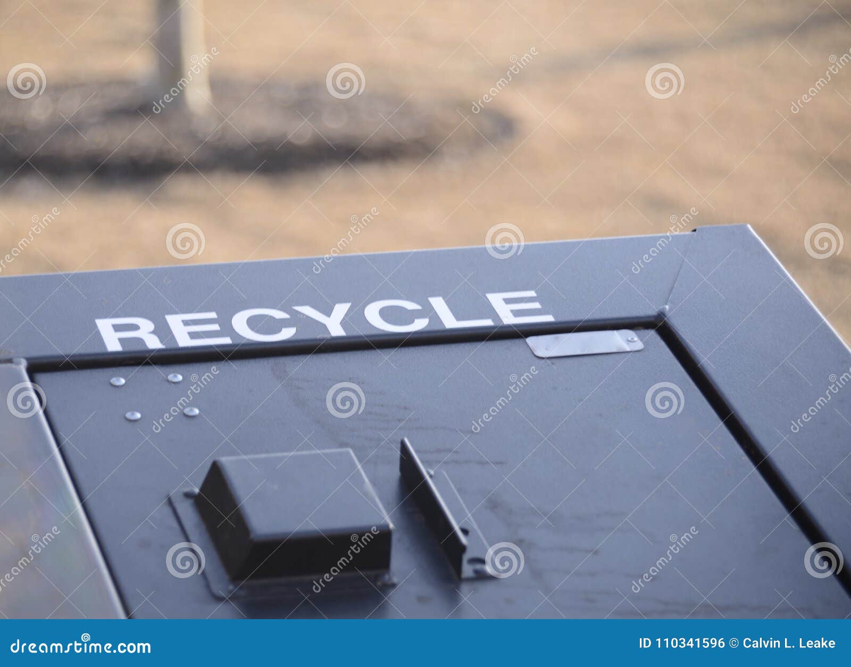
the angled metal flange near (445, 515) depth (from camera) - 105.5 cm
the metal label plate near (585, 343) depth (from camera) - 125.1 cm
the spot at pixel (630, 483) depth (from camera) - 111.8 cm
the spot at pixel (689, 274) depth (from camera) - 134.2 cm
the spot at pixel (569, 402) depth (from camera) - 118.7 cm
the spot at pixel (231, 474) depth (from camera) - 105.4 cm
